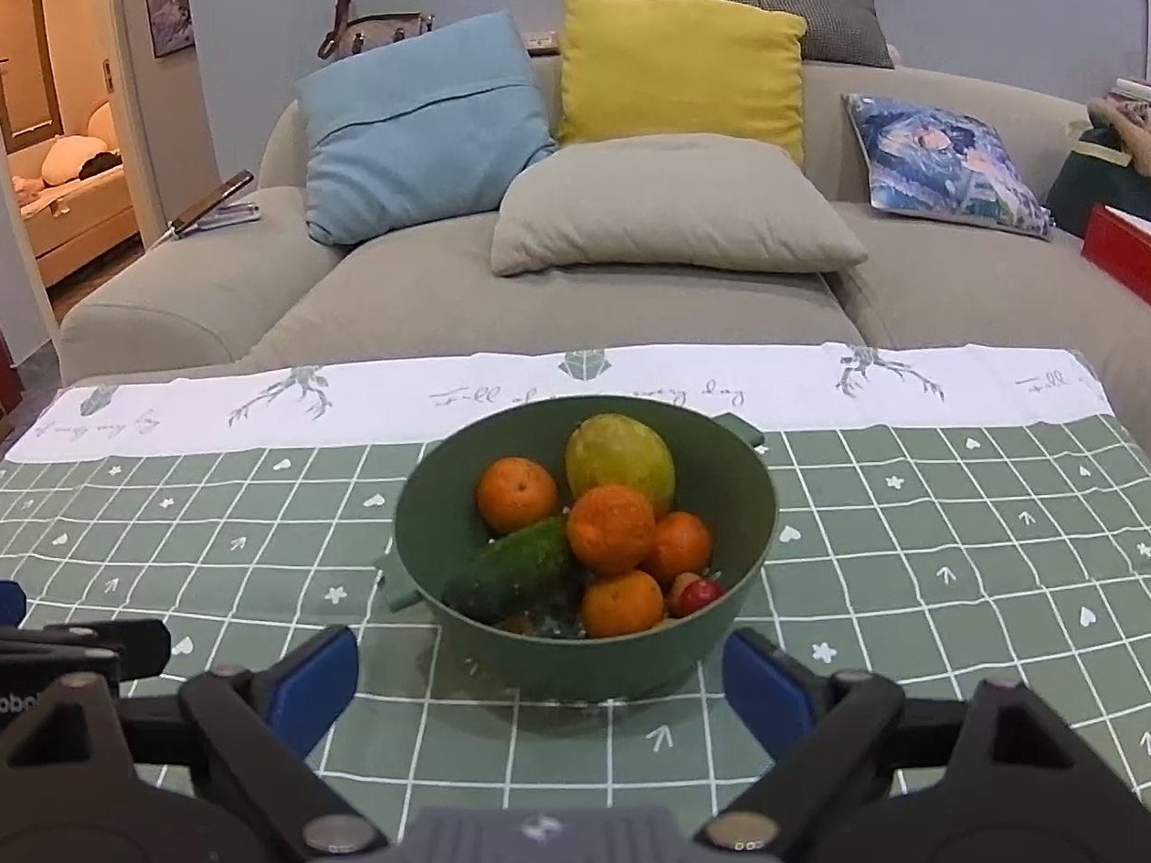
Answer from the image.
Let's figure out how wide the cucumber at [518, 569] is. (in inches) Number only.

1.4

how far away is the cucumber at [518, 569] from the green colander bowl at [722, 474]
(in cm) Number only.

14.0

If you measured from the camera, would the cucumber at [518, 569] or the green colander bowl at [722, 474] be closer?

cucumber

